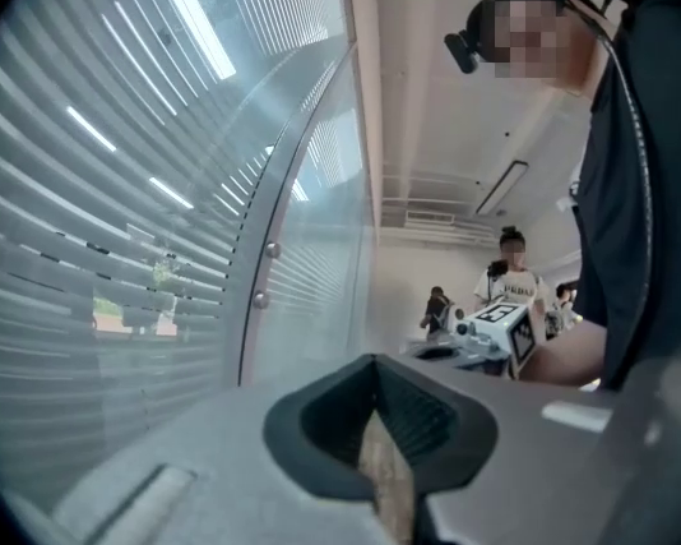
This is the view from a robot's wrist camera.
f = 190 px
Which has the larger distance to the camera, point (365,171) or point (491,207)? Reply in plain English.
Point (491,207) sits farther back.
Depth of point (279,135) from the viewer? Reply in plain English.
The camera is 1.2 feet from point (279,135).
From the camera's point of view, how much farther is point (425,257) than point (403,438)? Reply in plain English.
12.1 feet farther.
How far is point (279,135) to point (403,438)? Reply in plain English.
roughly 1.7 feet
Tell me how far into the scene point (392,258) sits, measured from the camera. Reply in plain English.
About 12.6 feet from the camera.
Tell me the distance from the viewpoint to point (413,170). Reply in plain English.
Point (413,170) sits about 9.9 feet away.
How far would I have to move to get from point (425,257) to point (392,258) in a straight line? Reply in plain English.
roughly 2.3 feet
